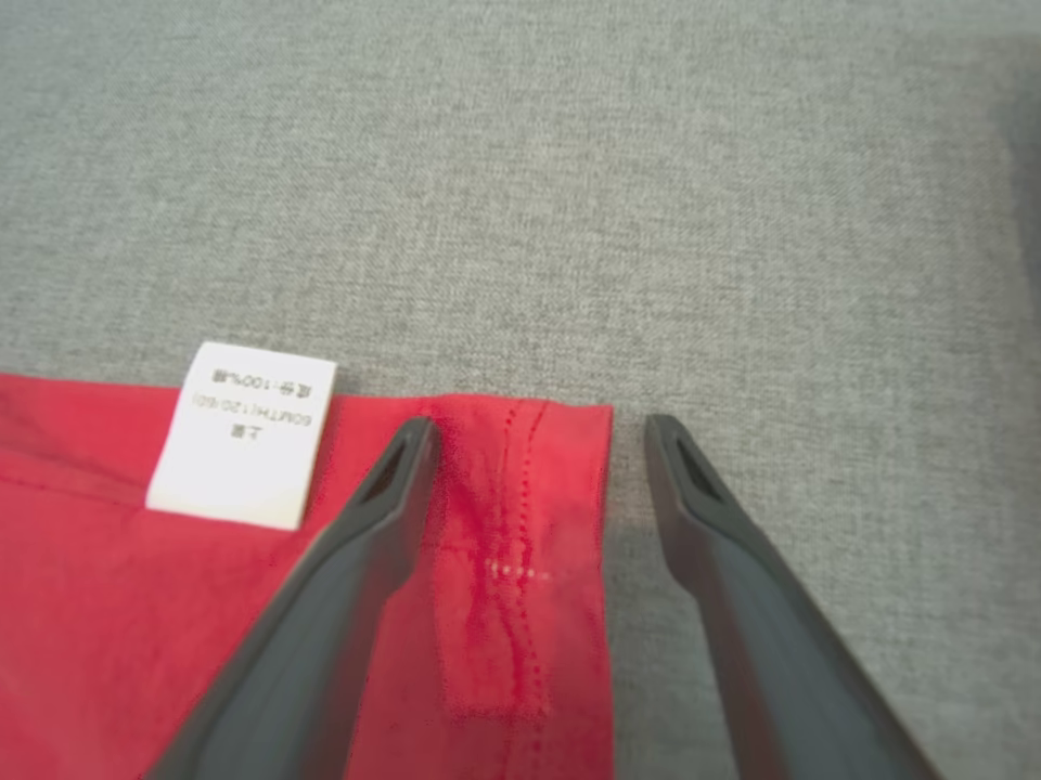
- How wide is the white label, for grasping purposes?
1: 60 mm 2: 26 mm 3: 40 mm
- 2
